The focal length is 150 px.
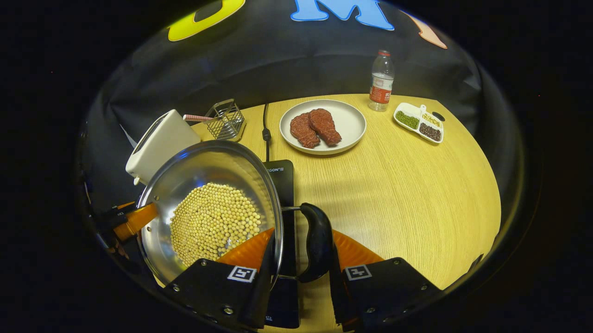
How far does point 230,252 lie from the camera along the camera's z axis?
8.6 cm

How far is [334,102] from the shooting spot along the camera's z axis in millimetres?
376

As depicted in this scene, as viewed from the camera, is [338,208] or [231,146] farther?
[338,208]

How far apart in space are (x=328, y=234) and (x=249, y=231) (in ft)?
0.360

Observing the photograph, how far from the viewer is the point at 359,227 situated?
213 millimetres

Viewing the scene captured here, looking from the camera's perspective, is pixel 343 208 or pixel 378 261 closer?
pixel 378 261

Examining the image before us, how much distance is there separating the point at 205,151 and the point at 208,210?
10.2 cm

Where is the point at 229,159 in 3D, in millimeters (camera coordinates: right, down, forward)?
(-92, -17, 187)

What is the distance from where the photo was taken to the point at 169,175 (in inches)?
7.31

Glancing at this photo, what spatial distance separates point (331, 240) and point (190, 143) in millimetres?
420

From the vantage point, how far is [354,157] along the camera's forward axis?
29.5 cm

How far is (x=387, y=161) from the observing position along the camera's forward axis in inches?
10.67

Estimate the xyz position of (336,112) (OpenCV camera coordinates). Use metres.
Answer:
(0.111, -0.185, 0.377)

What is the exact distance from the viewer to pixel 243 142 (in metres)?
0.374

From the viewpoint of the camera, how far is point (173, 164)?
0.184 meters

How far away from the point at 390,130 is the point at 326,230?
13.61 inches
